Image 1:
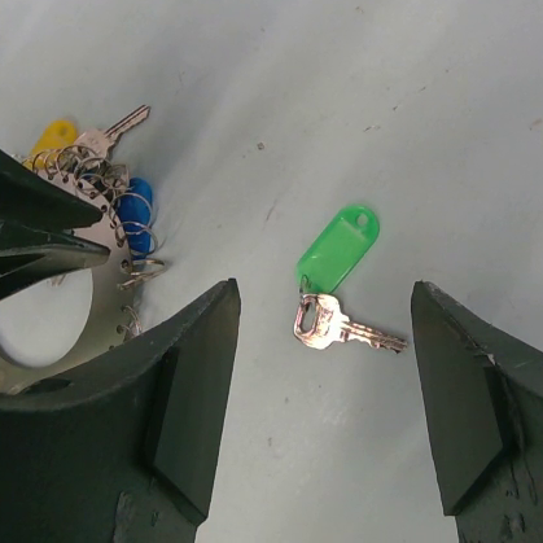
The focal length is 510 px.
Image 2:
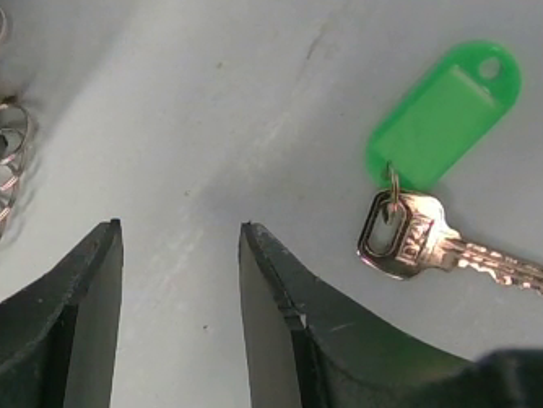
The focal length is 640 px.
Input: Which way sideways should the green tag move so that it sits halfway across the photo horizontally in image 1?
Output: Left.
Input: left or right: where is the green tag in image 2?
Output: Right.
